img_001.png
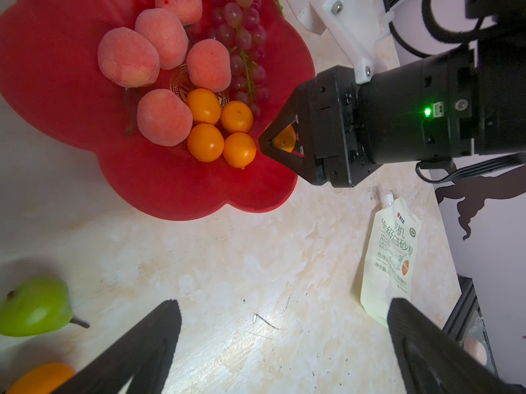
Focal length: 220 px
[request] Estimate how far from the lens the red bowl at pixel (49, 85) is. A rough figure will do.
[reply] About 14 centimeters
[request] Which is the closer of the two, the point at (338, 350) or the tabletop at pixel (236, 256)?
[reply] The tabletop at pixel (236, 256)
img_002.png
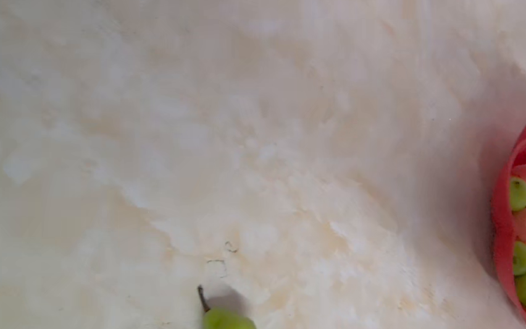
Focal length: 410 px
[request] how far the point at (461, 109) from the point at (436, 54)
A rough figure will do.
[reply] About 6 centimeters
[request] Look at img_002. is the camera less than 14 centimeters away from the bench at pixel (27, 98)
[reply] No
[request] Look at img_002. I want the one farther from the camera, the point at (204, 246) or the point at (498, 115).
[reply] The point at (498, 115)
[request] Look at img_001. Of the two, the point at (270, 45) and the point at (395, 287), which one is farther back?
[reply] The point at (395, 287)
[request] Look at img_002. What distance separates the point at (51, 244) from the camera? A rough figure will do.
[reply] About 22 centimeters
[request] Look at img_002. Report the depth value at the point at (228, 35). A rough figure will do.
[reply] About 29 centimeters
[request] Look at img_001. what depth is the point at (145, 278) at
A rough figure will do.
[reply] About 19 centimeters
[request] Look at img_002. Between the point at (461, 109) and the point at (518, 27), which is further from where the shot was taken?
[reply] The point at (518, 27)
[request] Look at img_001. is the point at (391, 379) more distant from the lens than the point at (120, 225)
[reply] Yes
